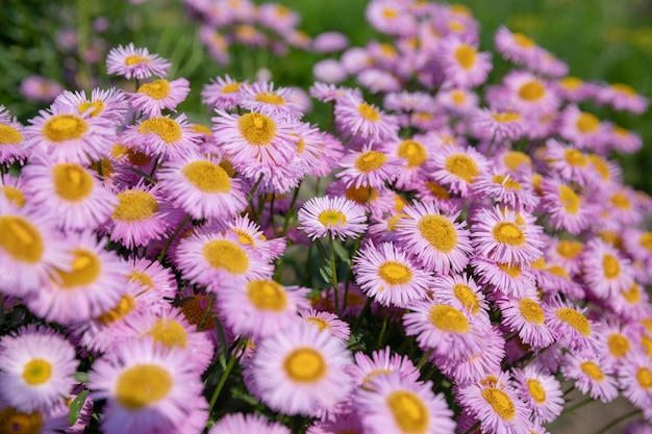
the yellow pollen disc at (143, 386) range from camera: 12 inches
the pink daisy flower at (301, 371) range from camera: 12 inches
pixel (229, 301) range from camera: 12 inches
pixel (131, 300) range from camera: 13 inches
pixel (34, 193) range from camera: 12 inches
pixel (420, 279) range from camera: 14 inches
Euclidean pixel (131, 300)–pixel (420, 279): 5 inches
